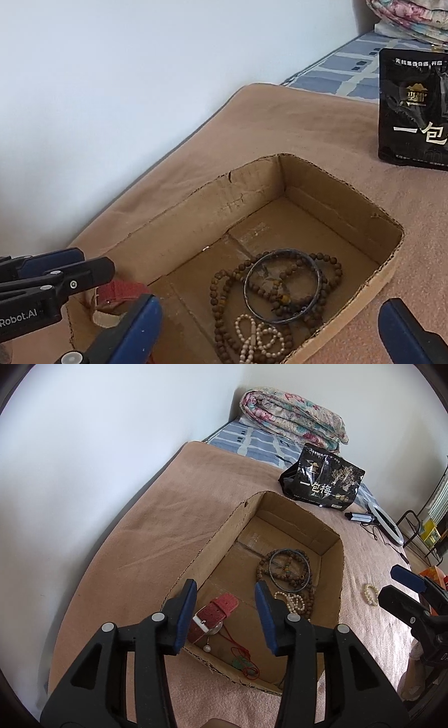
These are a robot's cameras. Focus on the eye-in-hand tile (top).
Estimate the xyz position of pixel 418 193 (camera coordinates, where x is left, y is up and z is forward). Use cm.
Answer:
(-22.2, -1.0, 30.5)

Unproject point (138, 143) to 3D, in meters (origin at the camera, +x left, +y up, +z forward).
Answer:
(0.134, 0.060, 0.467)

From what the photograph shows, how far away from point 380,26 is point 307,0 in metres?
0.38

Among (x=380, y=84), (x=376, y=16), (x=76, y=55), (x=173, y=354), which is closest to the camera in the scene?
(x=173, y=354)

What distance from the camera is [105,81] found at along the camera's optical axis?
1.302 feet

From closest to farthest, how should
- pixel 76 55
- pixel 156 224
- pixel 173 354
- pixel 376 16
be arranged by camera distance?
1. pixel 173 354
2. pixel 156 224
3. pixel 76 55
4. pixel 376 16

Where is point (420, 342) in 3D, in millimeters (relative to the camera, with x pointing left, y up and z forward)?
(-57, -47, 68)

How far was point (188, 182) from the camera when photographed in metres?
0.43

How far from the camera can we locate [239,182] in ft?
1.04

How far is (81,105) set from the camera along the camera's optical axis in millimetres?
382

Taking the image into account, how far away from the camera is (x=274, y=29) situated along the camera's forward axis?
62.1cm

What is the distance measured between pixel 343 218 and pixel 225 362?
0.551 ft

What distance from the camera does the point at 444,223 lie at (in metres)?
0.26

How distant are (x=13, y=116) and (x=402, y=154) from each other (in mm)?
490

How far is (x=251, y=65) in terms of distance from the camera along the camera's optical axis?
60.5cm

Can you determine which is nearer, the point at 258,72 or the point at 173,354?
the point at 173,354

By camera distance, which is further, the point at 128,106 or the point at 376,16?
the point at 376,16

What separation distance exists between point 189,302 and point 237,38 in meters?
0.49

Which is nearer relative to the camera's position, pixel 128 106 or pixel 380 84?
pixel 380 84

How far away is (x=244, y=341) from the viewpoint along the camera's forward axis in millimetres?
226

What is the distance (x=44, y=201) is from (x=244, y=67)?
438 millimetres

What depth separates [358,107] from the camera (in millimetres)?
471

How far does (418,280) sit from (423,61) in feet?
0.79
